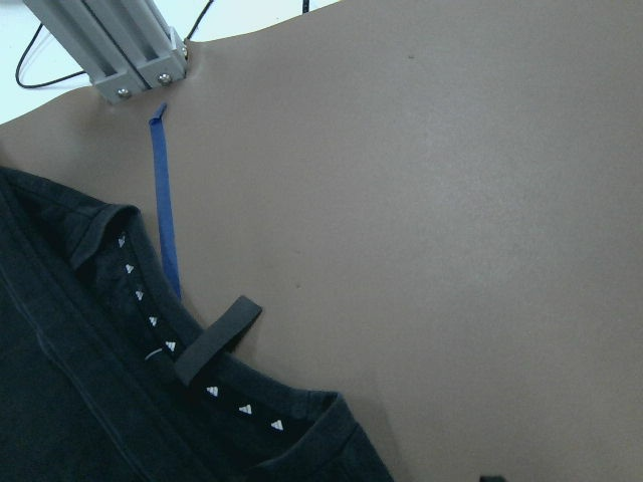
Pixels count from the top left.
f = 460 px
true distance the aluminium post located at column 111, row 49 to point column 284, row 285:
20.2cm
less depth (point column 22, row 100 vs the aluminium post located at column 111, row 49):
the aluminium post located at column 111, row 49
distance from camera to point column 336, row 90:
31.7cm
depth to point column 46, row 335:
26.9cm
